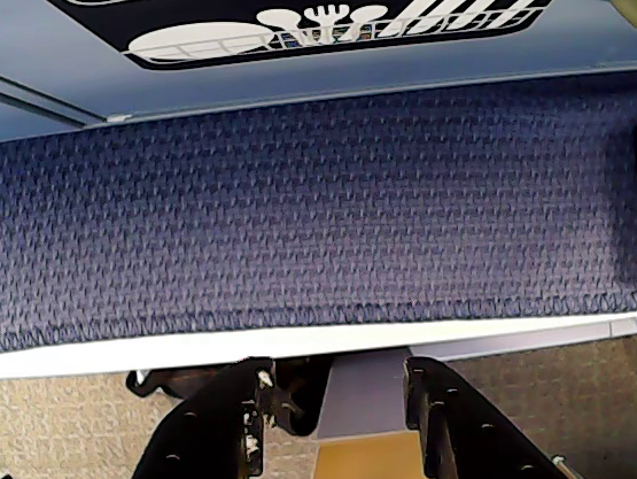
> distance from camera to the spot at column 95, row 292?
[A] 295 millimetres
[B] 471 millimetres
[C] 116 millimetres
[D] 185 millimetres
A
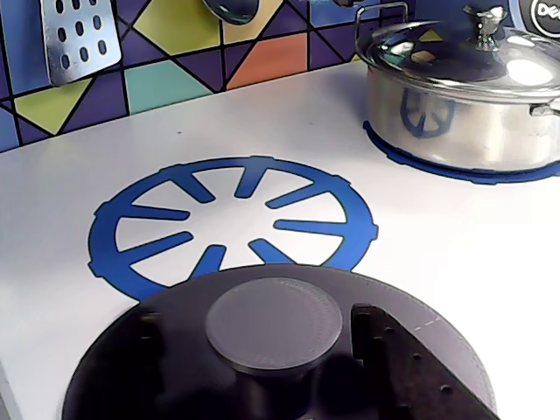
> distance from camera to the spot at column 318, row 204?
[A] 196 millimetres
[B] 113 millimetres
A
